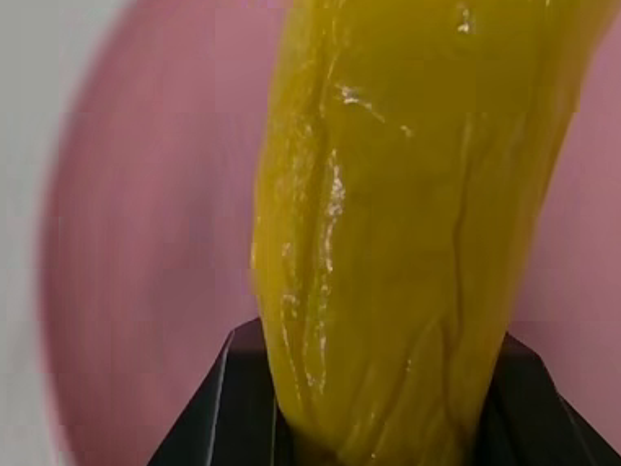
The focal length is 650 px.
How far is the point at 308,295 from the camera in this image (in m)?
0.062

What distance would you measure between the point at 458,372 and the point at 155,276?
8.0cm

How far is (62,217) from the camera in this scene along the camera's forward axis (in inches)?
4.94

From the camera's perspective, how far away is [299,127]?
0.064 metres

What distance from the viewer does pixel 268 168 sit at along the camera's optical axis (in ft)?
0.221

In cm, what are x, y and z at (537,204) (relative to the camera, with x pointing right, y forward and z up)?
(2.2, 6.5, 0.3)

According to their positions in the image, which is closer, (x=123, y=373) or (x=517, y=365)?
(x=517, y=365)

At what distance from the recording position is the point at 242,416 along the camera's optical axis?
61 millimetres

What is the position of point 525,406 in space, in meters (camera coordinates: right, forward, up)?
(0.021, 0.064, -0.017)

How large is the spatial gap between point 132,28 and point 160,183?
0.034 metres

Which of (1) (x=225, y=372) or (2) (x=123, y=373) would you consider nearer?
(1) (x=225, y=372)

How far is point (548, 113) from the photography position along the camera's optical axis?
0.205ft

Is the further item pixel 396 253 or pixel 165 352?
pixel 165 352

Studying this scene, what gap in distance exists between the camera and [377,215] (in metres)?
0.061

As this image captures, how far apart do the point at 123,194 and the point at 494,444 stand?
0.309 feet

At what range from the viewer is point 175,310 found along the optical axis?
124mm

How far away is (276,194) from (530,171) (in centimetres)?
2.4

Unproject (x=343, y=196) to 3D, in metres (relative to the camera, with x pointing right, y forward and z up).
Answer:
(0.003, 0.062, 0.003)

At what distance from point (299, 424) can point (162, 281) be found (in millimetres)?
72

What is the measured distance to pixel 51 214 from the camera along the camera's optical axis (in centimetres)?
12.5
